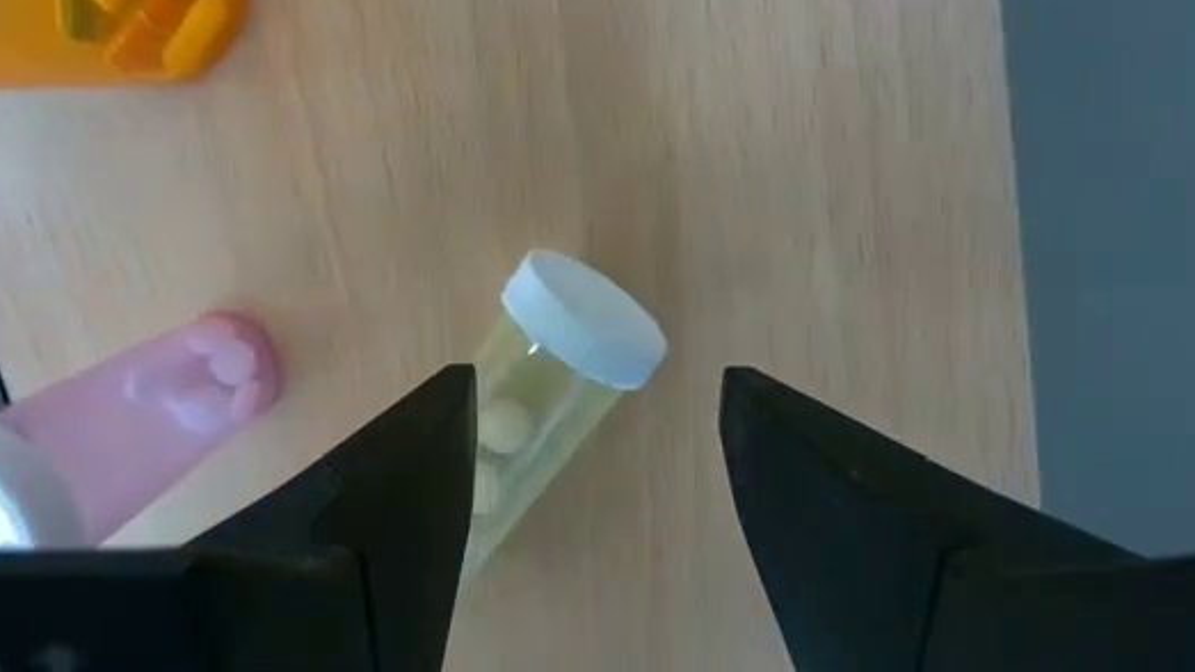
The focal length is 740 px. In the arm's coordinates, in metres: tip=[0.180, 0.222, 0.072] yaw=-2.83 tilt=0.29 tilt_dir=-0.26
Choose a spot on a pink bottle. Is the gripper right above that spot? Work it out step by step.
Pink bottle: at (117, 419)
Going straight down, the gripper lands at: (604, 394)
Gap right in the image ≈ -0.065 m
Gap up in the image ≈ 0.000 m
Image right, in the arm's axes = (cos(yaw), sin(yaw)) = (cos(-2.83), sin(-2.83)) = (-0.952, -0.307)
Image up, in the arm's axes = (-sin(yaw), cos(yaw)) = (0.307, -0.952)
Move = gap right · image right + gap up · image up = -0.065 · (-0.952, -0.307) + 0.000 · (0.307, -0.952) = (0.062, 0.020) m
Target = tip + move = (0.180, 0.222) + (0.062, 0.020) = (0.242, 0.242) m
Distance to move = √(0.062² + 0.020²) = 0.065 m
Lined up (within 0.02 m)? 0.065 ≥ 0.02, so no
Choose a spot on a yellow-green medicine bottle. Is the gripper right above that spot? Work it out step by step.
Yellow-green medicine bottle: at (533, 410)
Going straight down, the gripper lands at: (604, 394)
Gap right in the image ≈ -0.016 m
Gap up in the image ≈ -0.010 m
Image right, in the arm's axes = (cos(yaw), sin(yaw)) = (cos(-2.83), sin(-2.83)) = (-0.952, -0.307)
Image up, in the arm's axes = (-sin(yaw), cos(yaw)) = (0.307, -0.952)
Move = gap right · image right + gap up · image up = -0.016 · (-0.952, -0.307) + (-0.010) · (0.307, -0.952) = (0.012, 0.014) m
Target = tip + move = (0.180, 0.222) + (0.012, 0.014) = (0.192, 0.236) m
Distance to move = √(0.012² + 0.014²) = 0.018 m
Lined up (within 0.02 m)? 0.018 < 0.02, so yes
